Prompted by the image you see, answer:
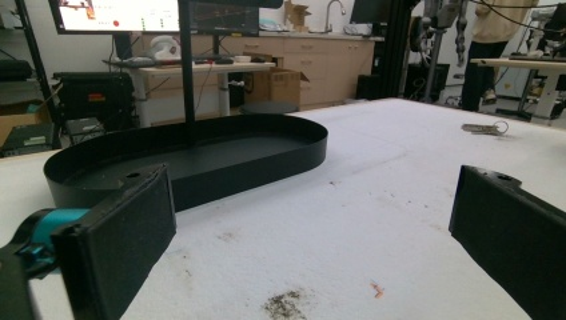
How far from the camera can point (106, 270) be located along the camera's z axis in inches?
2.37

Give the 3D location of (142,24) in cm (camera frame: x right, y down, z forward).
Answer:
(-75.5, -72.7, 154.2)

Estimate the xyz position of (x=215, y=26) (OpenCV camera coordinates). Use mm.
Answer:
(-415, -825, 1772)

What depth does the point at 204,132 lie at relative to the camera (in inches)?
15.71

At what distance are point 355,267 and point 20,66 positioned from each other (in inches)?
109.83

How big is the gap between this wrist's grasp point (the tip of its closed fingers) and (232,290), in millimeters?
97

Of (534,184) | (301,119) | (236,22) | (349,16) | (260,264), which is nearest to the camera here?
(260,264)

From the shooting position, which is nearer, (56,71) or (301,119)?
(301,119)

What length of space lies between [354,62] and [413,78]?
78.2cm

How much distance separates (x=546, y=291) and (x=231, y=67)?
160.2 cm

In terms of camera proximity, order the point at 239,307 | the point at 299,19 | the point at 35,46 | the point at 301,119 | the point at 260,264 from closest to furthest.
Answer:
the point at 239,307 → the point at 260,264 → the point at 301,119 → the point at 35,46 → the point at 299,19

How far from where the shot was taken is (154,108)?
1.80m

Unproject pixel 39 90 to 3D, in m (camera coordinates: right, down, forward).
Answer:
(-1.922, -0.554, 2.265)

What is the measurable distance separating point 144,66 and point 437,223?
5.000ft

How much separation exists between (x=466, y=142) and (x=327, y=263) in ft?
1.24

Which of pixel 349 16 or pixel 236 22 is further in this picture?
pixel 349 16

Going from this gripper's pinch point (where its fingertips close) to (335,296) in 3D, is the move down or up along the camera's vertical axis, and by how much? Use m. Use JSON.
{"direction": "down", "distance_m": 0.072}

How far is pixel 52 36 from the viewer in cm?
234.3

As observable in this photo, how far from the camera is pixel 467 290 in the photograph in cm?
17.4

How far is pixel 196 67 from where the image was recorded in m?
1.44

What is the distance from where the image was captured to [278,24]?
2.79 m

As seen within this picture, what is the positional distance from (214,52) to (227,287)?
207.3 cm

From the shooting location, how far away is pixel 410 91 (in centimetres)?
361.9

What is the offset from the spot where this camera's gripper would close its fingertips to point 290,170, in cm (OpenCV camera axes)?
(-0.2, 0.3, 19.6)

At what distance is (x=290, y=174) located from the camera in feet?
1.02

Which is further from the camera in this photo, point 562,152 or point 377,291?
point 562,152

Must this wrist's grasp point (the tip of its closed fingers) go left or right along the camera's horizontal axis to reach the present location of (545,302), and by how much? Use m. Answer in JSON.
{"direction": "right", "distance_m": 0.045}
